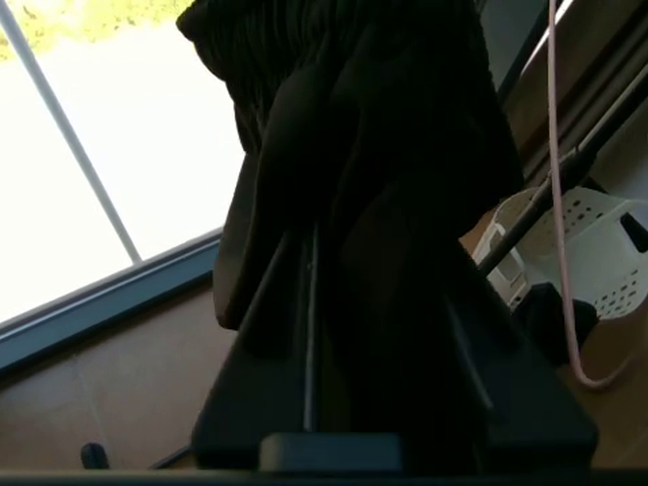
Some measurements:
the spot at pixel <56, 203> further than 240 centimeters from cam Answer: No
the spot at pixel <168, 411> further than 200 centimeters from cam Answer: No
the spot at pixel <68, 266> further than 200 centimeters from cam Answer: No
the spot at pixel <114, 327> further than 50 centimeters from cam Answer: Yes
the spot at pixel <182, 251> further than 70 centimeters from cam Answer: Yes
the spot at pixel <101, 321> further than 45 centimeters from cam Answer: Yes
